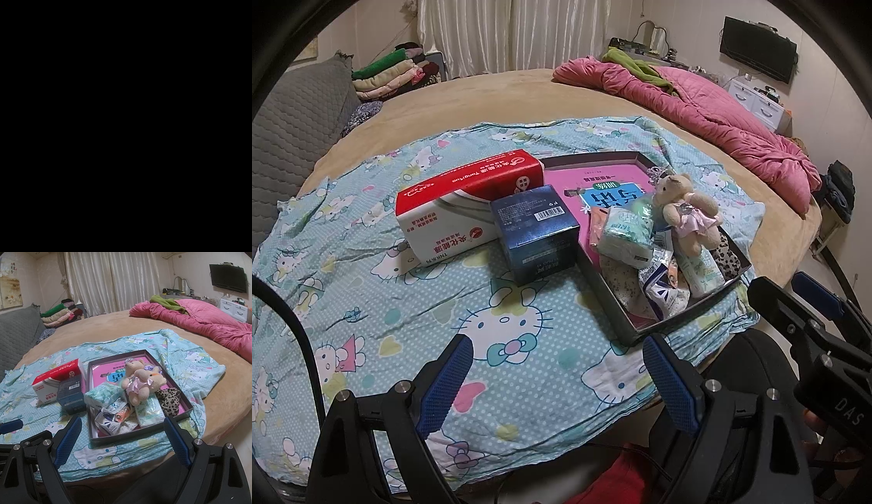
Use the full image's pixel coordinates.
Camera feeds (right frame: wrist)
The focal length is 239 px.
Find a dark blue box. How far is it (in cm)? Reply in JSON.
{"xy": [537, 233], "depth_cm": 22.2}
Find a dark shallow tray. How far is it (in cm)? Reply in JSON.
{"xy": [589, 269], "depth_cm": 25.0}
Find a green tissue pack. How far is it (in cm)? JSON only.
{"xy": [624, 236], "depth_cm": 20.7}
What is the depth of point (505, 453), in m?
0.166
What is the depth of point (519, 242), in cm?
21.5
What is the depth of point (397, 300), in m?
0.232
